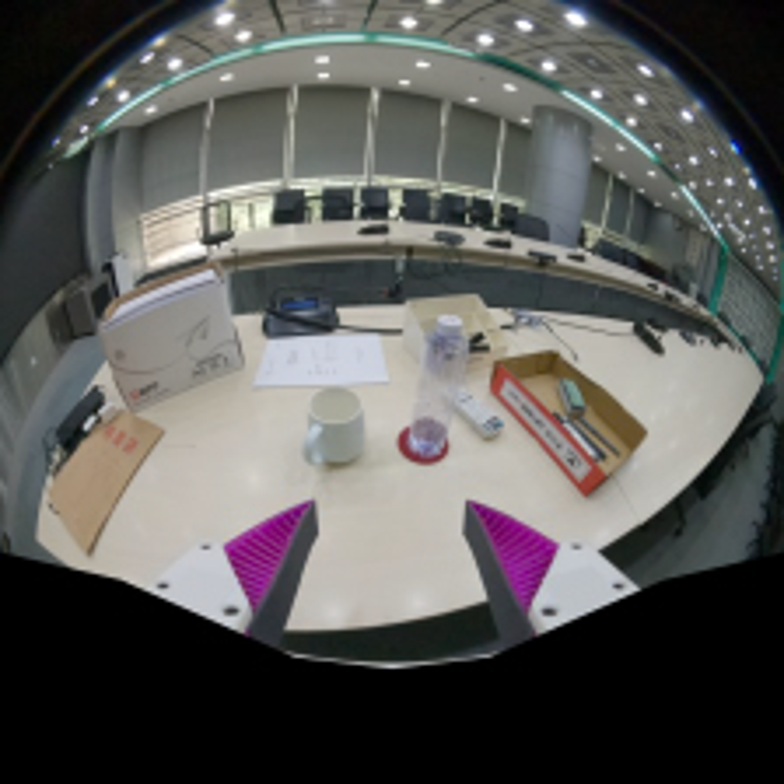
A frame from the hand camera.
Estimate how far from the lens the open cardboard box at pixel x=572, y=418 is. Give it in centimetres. 59.3 centimetres, roughly.
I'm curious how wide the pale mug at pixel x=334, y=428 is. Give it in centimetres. roughly 7.6 centimetres
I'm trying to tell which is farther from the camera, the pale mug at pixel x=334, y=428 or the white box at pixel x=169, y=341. the white box
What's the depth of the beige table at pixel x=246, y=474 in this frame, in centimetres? I'd say 44.4 centimetres.
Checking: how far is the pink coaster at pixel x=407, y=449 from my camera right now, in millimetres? Looks like 514 millimetres.
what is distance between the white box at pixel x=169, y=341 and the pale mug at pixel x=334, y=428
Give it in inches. They're about 16.4 inches apart.
